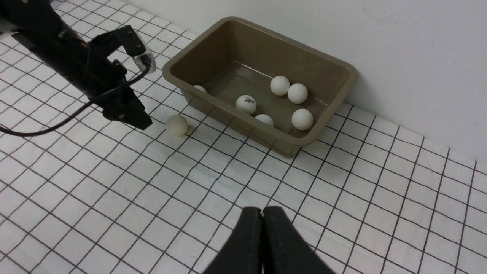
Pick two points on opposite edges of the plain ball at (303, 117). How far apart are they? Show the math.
Physical size ≈ 4.0 cm
Edge pixels: (294, 127), (309, 112)
Apparent size = √((309 - 294)² + (127 - 112)²) = 21 px
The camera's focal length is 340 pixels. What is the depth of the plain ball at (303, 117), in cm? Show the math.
Distance = focal length × physical size / apparent size = 340 × 4.0 / 21 = 64.8 cm
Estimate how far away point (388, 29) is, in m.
0.572
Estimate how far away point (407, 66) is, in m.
0.596
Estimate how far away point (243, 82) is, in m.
0.751
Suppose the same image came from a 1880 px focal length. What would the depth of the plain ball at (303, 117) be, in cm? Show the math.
Distance = focal length × physical size / apparent size = 1880 × 4.0 / 21 = 358.1 cm
